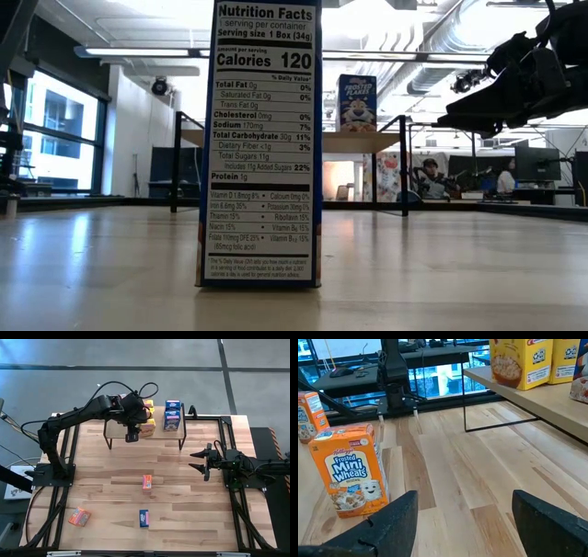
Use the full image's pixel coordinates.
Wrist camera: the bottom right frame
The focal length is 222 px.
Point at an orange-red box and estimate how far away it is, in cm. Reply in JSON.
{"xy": [350, 477], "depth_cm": 29.1}
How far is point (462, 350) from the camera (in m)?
1.055
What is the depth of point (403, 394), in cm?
70.7
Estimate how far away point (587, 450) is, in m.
0.428
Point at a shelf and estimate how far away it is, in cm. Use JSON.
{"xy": [565, 402], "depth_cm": 22.3}
